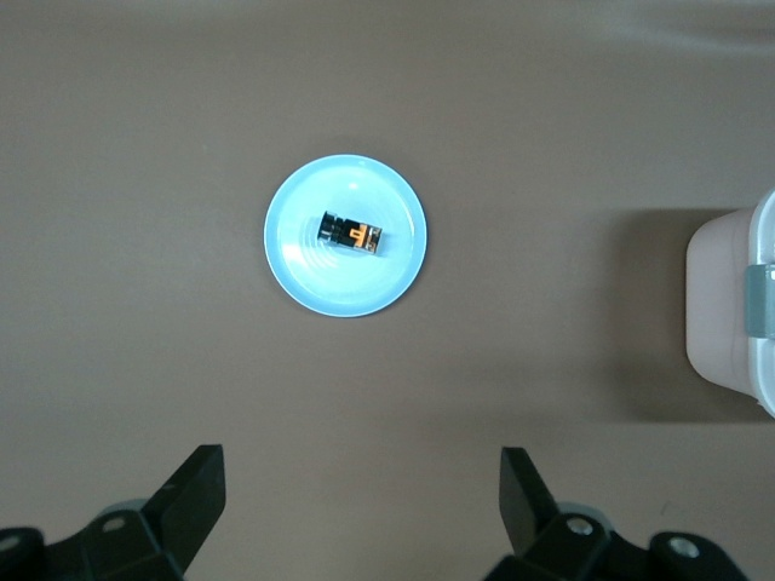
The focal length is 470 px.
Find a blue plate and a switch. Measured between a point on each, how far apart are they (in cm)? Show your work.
Blue plate: at (345, 289), depth ≈ 55.0 cm
Switch: at (352, 234), depth ≈ 51.8 cm
Gap in the image plane ≈ 6.2 cm
Depth gap = 55.0 - 51.8 = 3.2 cm
Total distance = √(gap in the image plane² + depth gap²) = √(6.2² + 3.2²) = 7.0 cm
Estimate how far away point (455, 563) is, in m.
0.554
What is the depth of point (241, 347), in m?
0.552
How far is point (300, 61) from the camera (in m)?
0.557
